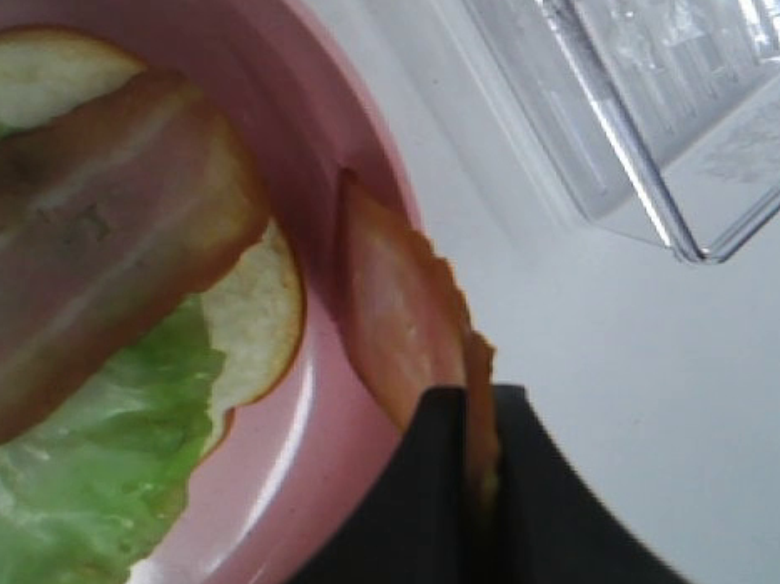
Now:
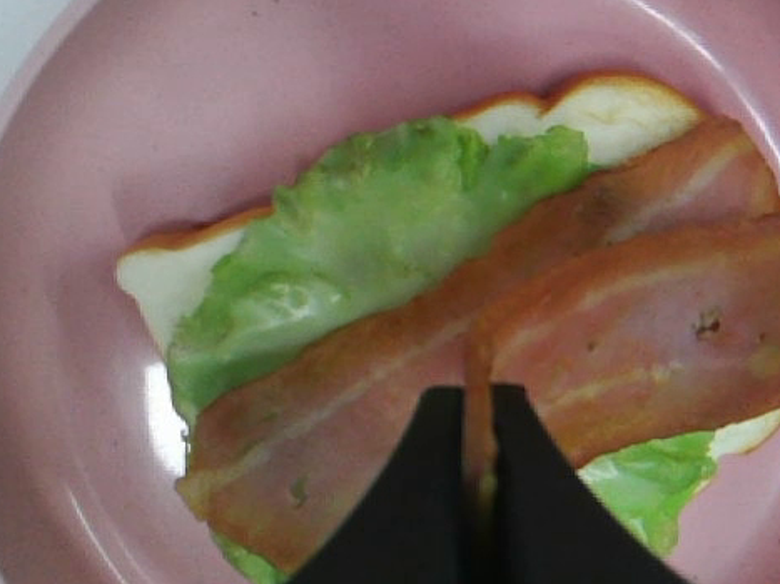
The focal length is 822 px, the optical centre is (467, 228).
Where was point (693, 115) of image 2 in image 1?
[131, 67]
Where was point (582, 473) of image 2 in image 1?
[49, 461]
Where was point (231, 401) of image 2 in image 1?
out of view
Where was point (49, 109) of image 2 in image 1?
out of view
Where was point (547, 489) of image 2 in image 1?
on the gripper
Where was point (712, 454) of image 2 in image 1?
[213, 411]
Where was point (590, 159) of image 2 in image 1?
[5, 121]
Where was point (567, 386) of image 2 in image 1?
[1, 372]
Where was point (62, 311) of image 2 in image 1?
out of view
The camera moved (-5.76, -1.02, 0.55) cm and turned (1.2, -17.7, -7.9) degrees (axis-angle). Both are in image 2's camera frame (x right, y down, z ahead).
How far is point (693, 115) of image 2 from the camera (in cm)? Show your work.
Match in image 1: (131, 67)
Lens distortion: small
Without the rotation = (131, 67) rotated by (-1.2, 17.7, 7.9) degrees = (424, 71)
Disparity in x = 424 - 693 = -269 px
Pixels from centre = 424 - 467 = -43 px
Depth = (focal length * move right - pixels from centre * move ahead) / disparity = (822 * (-5.76) - (-43) * 0.55) / (-269) = (-4734.72 - (-23.65)) / (-269) = -4711.07 / (-269) = 17.5 cm
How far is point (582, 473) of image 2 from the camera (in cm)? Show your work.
Match in image 1: (49, 461)
Lens distortion: small
Without the rotation = (49, 461) rotated by (-1.2, 17.7, 7.9) degrees = (306, 417)
Disparity in x = 306 - 582 = -276 px
Pixels from centre = 306 - 467 = -161 px
Depth = (focal length * move right - pixels from centre * move ahead) / disparity = (822 * (-5.76) - (-161) * 0.55) / (-276) = (-4734.72 - (-88.55)) / (-276) = -4646.17 / (-276) = 16.8 cm
